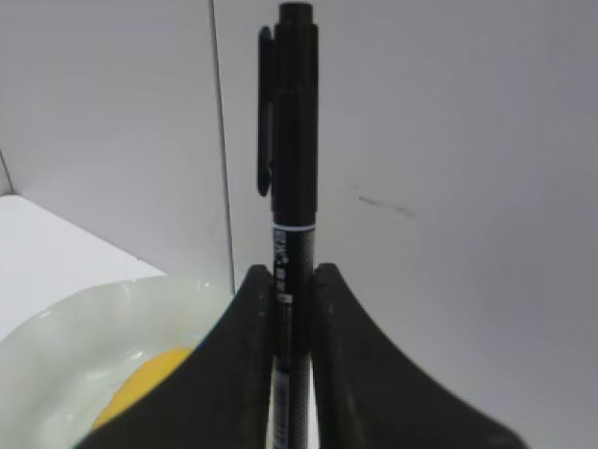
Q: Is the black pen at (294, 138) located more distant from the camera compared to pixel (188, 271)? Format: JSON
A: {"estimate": false}
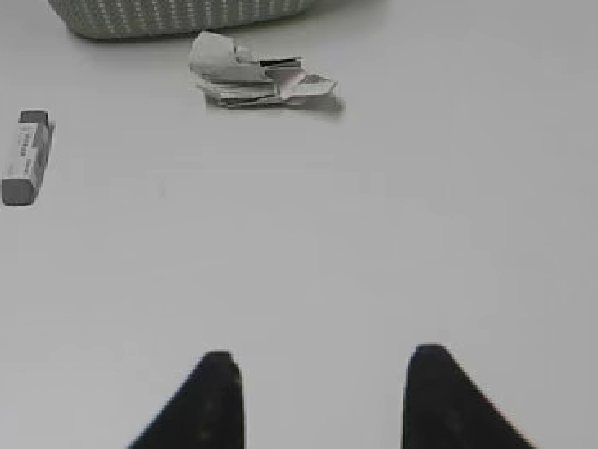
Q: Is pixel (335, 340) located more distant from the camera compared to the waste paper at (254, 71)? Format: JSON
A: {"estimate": false}
